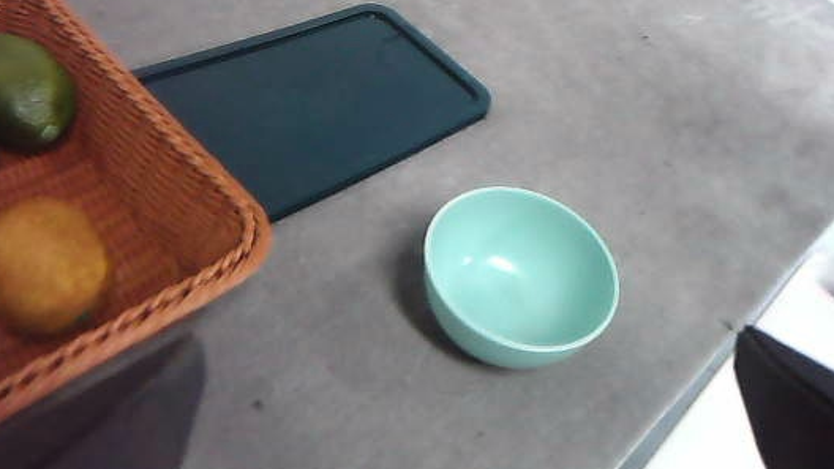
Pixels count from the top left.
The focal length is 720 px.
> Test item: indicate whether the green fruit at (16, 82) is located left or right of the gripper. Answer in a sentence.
The lateral correction needed for the green fruit at (16, 82) is to the left.
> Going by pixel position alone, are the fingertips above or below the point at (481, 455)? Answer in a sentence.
The fingertips appear above the point at (481, 455) in the picture.
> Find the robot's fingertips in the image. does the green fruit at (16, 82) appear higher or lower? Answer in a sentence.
In the image, the green fruit at (16, 82) appears higher than the robot's fingertips.
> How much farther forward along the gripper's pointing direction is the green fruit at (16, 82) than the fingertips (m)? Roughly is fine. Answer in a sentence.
Only counting the approach direction, the green fruit at (16, 82) is forward of the fingertip plane by 0.30 metres.
